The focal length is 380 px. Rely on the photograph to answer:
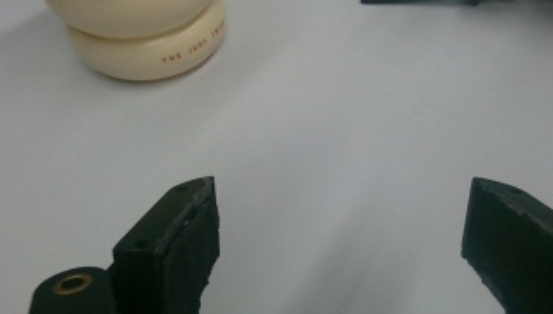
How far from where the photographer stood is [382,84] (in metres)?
0.255

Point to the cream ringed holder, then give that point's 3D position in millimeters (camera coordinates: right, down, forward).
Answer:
(136, 21), at (-77, -75, 221)

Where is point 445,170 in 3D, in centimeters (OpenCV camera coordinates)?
(9.9, 0.7, 21.3)

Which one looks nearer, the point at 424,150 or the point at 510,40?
the point at 424,150

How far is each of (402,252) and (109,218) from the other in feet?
0.498

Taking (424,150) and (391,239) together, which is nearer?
(391,239)

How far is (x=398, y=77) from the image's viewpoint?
0.258m

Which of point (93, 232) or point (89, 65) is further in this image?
point (89, 65)

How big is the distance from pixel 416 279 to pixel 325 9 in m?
0.221

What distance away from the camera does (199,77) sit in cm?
26.3

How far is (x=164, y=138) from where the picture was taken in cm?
23.2

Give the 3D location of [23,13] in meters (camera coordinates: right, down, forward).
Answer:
(-0.191, -0.109, 0.310)

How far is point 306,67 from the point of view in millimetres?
266

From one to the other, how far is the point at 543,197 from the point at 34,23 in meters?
0.366

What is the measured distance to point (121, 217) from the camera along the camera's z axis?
0.665 feet

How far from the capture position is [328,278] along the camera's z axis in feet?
0.585

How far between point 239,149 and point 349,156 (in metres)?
0.065

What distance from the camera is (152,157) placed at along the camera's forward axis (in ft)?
0.737
